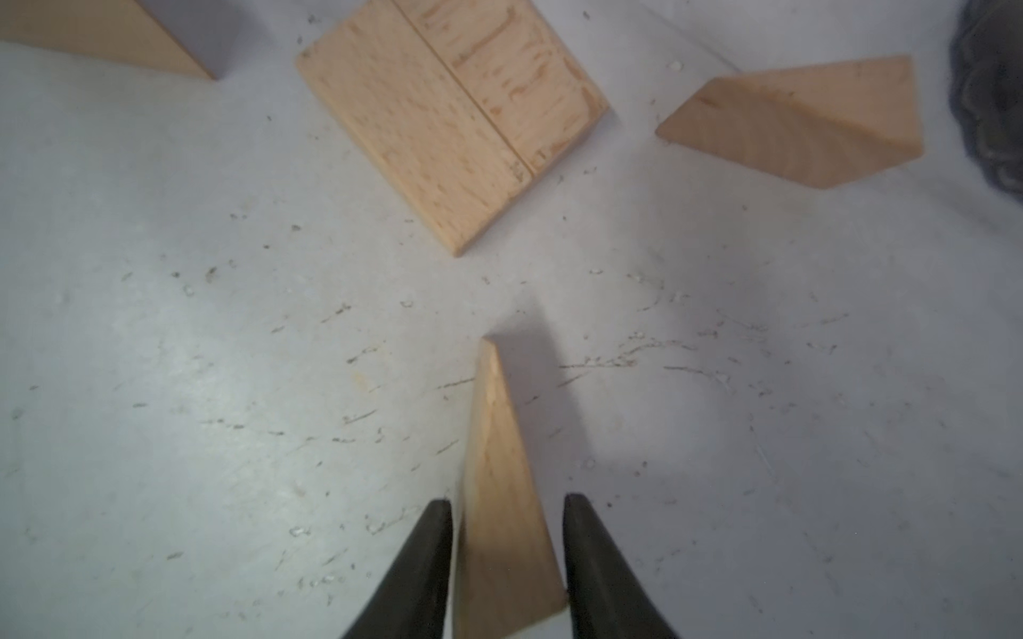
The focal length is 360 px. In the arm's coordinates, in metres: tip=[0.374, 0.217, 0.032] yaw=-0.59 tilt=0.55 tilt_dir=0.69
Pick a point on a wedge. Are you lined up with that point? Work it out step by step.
Wedge: at (494, 432)
Spot straight below the gripper: (508, 518)
Gap right in the picture ≈ -0.005 m
Gap up in the picture ≈ 0.024 m
Picture right, in the arm's axes = (cos(yaw), sin(yaw)) = (cos(-0.59), sin(-0.59)) = (0.831, -0.556)
Picture up, in the arm's axes = (-sin(yaw), cos(yaw)) = (0.556, 0.831)
Move = gap right · picture right + gap up · picture up = -0.005 · (0.831, -0.556) + 0.024 · (0.556, 0.831) = (0.009, 0.023) m
Goal = tip + move = (0.374, 0.217) + (0.009, 0.023) = (0.383, 0.240) m
Distance to move = √(0.009² + 0.023²) = 0.025 m
Lined up (within 0.02 m)? 0.025 ≥ 0.02, so no
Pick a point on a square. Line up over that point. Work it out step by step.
Square: at (448, 110)
Spot straight below the gripper: (508, 518)
Gap right in the picture ≈ -0.017 m
Gap up in the picture ≈ 0.102 m
Picture right, in the arm's axes = (cos(yaw), sin(yaw)) = (cos(-0.59), sin(-0.59)) = (0.831, -0.556)
Picture up, in the arm's axes = (-sin(yaw), cos(yaw)) = (0.556, 0.831)
Move = gap right · picture right + gap up · picture up = -0.017 · (0.831, -0.556) + 0.102 · (0.556, 0.831) = (0.043, 0.094) m
Goal = tip + move = (0.374, 0.217) + (0.043, 0.094) = (0.417, 0.311) m
Distance to move = √(0.043² + 0.094²) = 0.103 m
Lined up before the move (within 0.02 m)? 0.103 ≥ 0.02, so no
